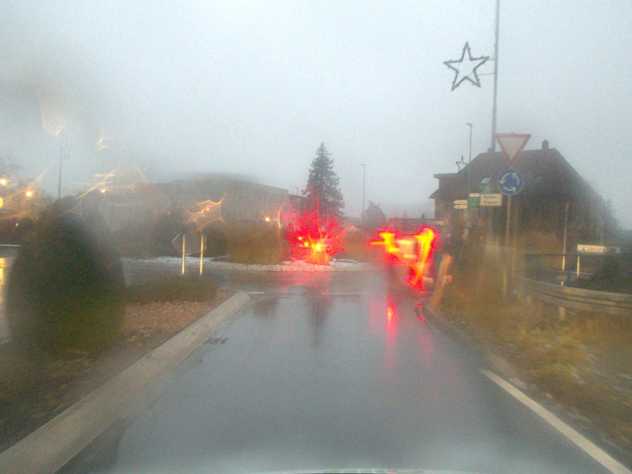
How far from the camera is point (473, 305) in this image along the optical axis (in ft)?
38.7

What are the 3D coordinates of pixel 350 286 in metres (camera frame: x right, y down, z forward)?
(1.63, 2.28, 30.40)

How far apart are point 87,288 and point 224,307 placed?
16.7 feet

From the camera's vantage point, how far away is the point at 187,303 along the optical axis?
11.9 m

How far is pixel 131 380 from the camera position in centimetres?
611

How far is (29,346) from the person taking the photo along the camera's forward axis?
23.0 feet

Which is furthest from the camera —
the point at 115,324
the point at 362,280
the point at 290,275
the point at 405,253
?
the point at 362,280

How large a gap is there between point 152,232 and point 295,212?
50632 millimetres

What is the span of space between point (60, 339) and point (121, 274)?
0.91 metres

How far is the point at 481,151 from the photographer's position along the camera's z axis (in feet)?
48.4

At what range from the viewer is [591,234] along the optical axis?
2981 cm

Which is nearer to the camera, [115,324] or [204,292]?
[115,324]

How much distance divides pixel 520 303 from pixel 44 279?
9303mm

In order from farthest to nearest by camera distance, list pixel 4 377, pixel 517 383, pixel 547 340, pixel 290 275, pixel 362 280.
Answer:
pixel 362 280
pixel 290 275
pixel 547 340
pixel 517 383
pixel 4 377

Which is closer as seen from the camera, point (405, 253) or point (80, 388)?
point (80, 388)

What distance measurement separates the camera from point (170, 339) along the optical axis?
846 cm

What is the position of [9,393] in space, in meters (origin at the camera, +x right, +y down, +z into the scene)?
(-2.36, 1.15, 5.01)

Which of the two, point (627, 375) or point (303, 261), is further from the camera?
point (303, 261)

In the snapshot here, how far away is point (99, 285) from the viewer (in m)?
7.00

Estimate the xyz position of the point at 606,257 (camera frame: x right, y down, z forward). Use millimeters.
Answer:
(13576, 911, 29332)

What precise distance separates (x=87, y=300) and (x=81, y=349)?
0.54 m

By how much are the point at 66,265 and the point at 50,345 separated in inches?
34.1

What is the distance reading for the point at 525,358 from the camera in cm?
797
